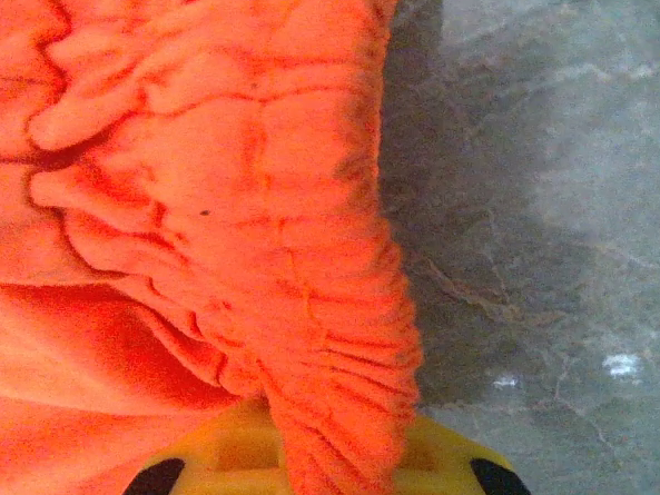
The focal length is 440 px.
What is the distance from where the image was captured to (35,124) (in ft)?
0.274

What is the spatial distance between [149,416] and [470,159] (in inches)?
3.68

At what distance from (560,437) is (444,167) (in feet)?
0.203

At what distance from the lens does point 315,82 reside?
64mm

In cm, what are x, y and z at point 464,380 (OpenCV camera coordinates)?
(2.9, 2.9, 9.3)

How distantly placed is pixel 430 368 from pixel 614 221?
46mm

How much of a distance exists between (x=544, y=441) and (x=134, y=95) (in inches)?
4.24

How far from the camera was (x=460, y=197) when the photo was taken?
8.3 cm

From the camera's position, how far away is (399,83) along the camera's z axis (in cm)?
8.0

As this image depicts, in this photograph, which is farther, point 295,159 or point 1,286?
point 1,286

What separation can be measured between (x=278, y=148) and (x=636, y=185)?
61 millimetres

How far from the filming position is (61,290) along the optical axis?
0.302ft

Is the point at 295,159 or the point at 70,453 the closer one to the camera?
the point at 295,159

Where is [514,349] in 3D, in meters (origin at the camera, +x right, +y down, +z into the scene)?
(0.037, 0.021, 0.088)

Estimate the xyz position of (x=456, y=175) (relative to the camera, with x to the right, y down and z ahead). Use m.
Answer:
(0.024, -0.014, 0.082)

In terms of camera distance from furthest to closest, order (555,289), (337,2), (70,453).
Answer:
(70,453) > (555,289) > (337,2)

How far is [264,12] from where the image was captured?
2.65 inches

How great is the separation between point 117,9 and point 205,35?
0.022 metres

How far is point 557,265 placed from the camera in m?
0.082

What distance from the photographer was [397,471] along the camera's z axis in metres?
0.061

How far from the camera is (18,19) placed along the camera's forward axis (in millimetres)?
82

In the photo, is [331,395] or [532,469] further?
[532,469]

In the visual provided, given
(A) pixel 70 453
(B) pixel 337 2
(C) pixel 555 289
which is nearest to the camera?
(B) pixel 337 2
